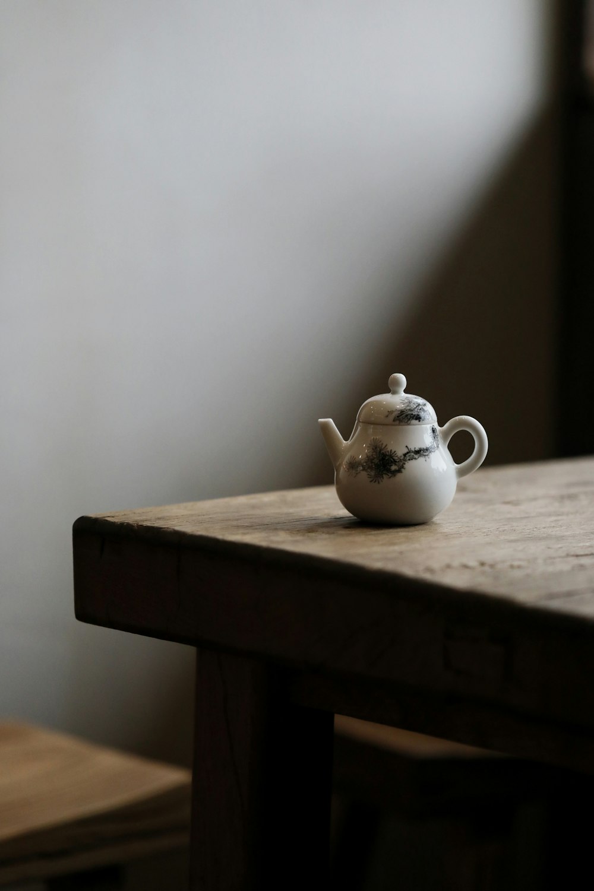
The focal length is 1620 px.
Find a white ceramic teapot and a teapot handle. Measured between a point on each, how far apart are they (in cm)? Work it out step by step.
White ceramic teapot: at (398, 458), depth ~ 112.6 cm
Teapot handle: at (476, 437), depth ~ 118.6 cm
Difference in the image plane ~ 6.2 cm
Depth difference = 118.6 - 112.6 = 6.0 cm
Distance = sqrt(difference in the image plane**2 + depth difference**2) = sqrt(6.2**2 + 6.0**2) = 8.6 cm
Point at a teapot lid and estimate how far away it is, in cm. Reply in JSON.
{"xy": [396, 406], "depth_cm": 114.3}
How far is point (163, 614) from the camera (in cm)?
107.8
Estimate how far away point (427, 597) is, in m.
0.957
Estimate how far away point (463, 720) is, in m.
1.007
